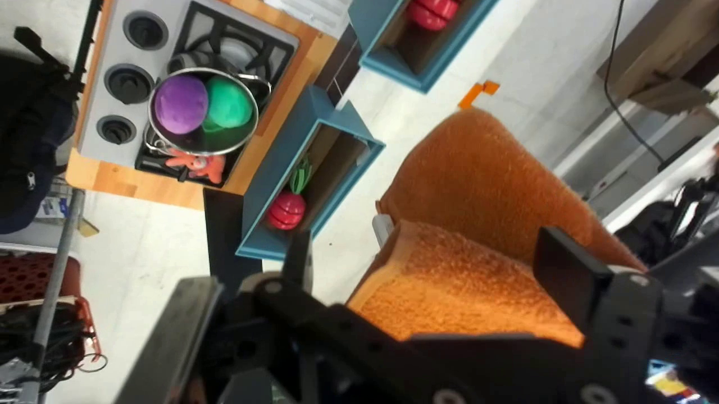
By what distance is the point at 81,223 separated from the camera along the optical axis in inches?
55.39

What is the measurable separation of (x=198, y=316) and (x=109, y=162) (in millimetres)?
627

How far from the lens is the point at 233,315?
10.7 centimetres

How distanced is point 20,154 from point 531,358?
3.914 feet

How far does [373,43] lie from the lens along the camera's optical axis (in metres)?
0.447

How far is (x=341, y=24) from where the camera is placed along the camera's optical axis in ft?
1.864

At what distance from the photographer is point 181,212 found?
4.956ft

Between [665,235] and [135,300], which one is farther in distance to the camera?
[135,300]

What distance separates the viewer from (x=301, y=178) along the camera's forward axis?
58.8 centimetres

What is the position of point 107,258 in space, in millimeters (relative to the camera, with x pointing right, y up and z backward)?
(-970, -215, -1587)

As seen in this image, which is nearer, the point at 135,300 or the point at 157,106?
the point at 157,106

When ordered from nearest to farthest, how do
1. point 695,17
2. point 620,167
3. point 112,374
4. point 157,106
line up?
point 157,106
point 695,17
point 620,167
point 112,374

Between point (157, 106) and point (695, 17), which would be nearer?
point (157, 106)

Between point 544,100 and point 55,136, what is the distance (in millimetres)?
1517

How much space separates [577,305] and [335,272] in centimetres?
188.7

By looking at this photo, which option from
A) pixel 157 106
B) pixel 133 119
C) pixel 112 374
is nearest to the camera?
pixel 157 106

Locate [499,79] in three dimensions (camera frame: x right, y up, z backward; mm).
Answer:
(473, 416, -1387)

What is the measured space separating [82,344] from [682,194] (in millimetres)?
1858

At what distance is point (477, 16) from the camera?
44.9 centimetres

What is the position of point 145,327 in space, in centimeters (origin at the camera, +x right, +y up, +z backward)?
(-101.7, -59.5, -196.1)

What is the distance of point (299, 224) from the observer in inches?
25.65

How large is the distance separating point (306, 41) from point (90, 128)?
326mm

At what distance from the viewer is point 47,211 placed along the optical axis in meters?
1.201
